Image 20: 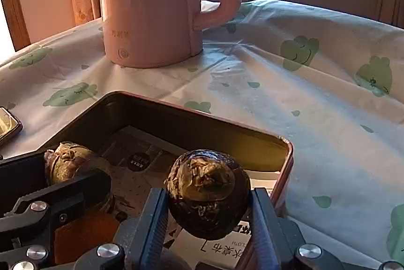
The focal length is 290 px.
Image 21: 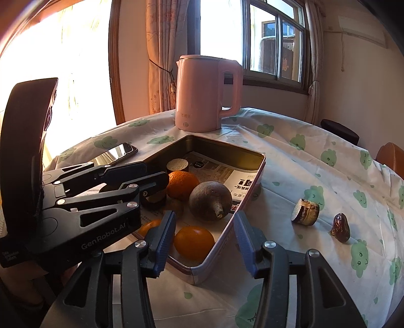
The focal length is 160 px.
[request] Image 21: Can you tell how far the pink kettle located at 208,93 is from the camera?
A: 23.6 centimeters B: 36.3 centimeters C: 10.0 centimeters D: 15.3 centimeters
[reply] B
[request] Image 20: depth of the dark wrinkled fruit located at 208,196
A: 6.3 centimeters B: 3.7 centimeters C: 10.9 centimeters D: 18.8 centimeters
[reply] C
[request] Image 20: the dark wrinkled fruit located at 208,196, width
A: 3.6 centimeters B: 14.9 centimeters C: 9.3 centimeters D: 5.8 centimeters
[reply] A
